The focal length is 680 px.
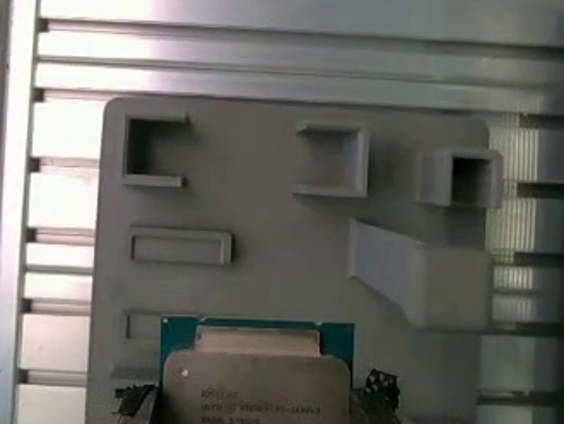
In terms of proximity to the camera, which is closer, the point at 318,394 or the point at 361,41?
the point at 318,394

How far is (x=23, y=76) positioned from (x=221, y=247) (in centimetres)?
14.8

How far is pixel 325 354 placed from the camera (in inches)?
6.64

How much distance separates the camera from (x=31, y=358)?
0.378 m

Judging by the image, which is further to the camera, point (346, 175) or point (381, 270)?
point (346, 175)

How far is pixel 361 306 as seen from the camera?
1.281 feet

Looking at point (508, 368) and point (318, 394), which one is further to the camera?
point (508, 368)

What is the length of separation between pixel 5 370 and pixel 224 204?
0.155 m

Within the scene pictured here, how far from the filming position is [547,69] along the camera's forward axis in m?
0.400

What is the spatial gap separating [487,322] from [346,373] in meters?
0.110

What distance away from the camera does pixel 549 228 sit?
0.406 meters

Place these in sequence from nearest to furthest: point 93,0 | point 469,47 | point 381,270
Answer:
point 381,270 → point 93,0 → point 469,47

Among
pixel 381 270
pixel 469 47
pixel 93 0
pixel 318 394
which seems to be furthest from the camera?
pixel 469 47

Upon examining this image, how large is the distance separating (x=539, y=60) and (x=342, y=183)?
139 mm

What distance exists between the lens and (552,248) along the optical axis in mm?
407

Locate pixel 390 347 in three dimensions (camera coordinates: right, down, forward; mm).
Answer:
(59, 75, 394)

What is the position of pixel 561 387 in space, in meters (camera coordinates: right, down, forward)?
(0.154, 0.096, 0.401)

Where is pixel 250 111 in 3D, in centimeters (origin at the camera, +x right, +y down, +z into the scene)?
(-1.8, -5.6, 37.7)

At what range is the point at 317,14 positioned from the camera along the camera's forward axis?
0.384 meters

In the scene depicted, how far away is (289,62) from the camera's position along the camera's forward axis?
1.261 feet

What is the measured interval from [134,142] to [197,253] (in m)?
0.069

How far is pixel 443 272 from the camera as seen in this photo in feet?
0.818

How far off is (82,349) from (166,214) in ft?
0.296
